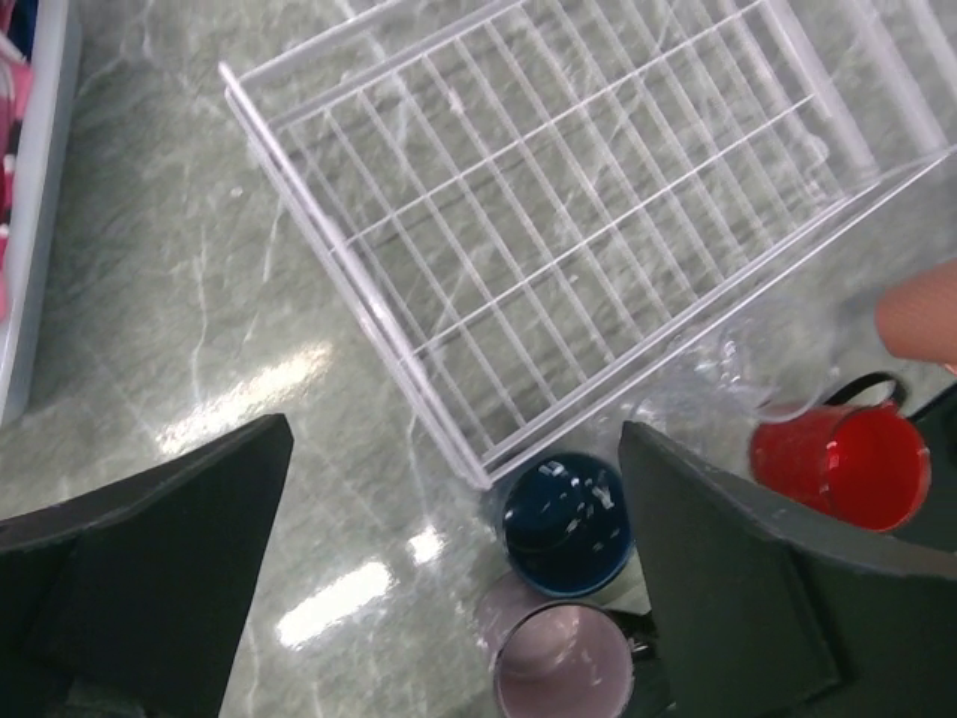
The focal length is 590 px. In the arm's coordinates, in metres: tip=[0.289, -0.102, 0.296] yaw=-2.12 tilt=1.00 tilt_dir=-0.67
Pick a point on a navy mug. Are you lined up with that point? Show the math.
Navy mug: at (562, 530)
Going straight down, the gripper lands at: (398, 427)
Gap right in the image ≈ 0.115 m
Gap up in the image ≈ -0.071 m
Image right, in the arm's axes = (cos(yaw), sin(yaw)) = (cos(-2.12), sin(-2.12)) = (-0.522, -0.853)
Image up, in the arm's axes = (-sin(yaw), cos(yaw)) = (0.853, -0.522)
Move = gap right * image right + gap up * image up = 0.115 * (-0.522, -0.853) + (-0.071) * (0.853, -0.522) = (-0.121, -0.061) m
Target = tip + move = (0.289, -0.102) + (-0.121, -0.061) = (0.168, -0.163) m
Length of the move = sqrt((-0.121)^2 + (-0.061)^2) = 0.136 m
Lined up (within 0.02 m)? 0.136 >= 0.02, so no
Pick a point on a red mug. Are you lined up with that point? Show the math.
Red mug: at (853, 462)
Going straight down, the gripper lands at: (398, 427)
Gap right in the image ≈ 0.347 m
Gap up in the image ≈ -0.025 m
Image right, in the arm's axes = (cos(yaw), sin(yaw)) = (cos(-2.12), sin(-2.12)) = (-0.522, -0.853)
Image up, in the arm's axes = (-sin(yaw), cos(yaw)) = (0.853, -0.522)
Move = gap right * image right + gap up * image up = 0.347 * (-0.522, -0.853) + (-0.025) * (0.853, -0.522) = (-0.202, -0.283) m
Target = tip + move = (0.289, -0.102) + (-0.202, -0.283) = (0.087, -0.385) m
Length of the move = sqrt((-0.202)^2 + (-0.283)^2) = 0.348 m
Lined up (within 0.02 m)? 0.348 >= 0.02, so no
